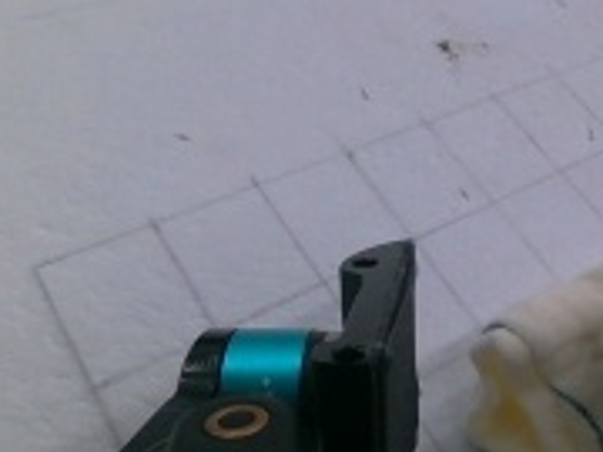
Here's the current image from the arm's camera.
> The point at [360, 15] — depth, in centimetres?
17.5 centimetres
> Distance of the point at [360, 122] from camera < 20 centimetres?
Yep
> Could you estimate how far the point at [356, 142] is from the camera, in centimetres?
15.1 centimetres
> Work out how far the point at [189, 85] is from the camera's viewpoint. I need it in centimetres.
15.6 centimetres
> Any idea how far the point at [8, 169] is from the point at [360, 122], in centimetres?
6.5 centimetres
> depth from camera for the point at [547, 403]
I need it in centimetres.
9.2 centimetres
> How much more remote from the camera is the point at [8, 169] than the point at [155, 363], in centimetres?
2.0 centimetres
